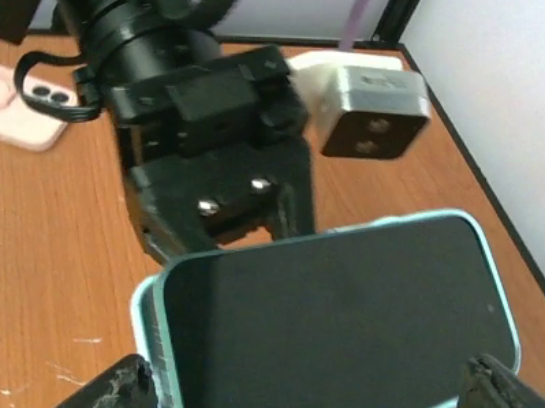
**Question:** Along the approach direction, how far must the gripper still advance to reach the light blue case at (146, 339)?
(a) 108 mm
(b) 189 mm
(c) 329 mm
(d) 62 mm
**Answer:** d

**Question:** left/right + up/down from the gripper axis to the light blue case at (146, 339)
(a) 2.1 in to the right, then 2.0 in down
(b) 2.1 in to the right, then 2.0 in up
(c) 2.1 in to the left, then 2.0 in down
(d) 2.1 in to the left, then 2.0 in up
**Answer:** c

